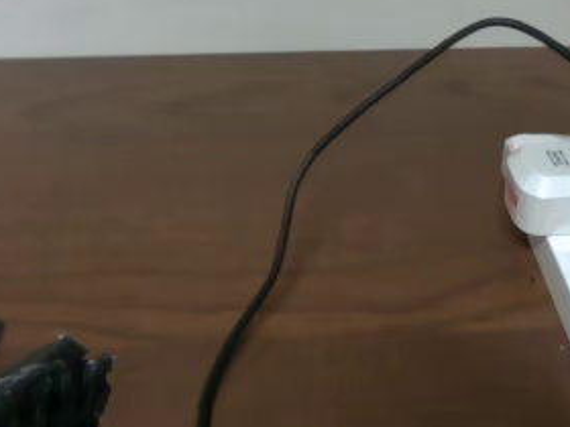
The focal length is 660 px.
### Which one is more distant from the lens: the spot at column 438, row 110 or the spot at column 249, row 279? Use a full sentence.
Seen from the camera, of the spot at column 438, row 110 and the spot at column 249, row 279 the further one is the spot at column 438, row 110.

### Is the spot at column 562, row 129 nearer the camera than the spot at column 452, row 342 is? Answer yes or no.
no

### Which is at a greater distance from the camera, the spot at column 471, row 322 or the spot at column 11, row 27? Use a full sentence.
Of the spot at column 471, row 322 and the spot at column 11, row 27, the one farther from the camera is the spot at column 11, row 27.

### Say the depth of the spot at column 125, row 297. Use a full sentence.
The camera is separated from the spot at column 125, row 297 by 36.8 centimeters.

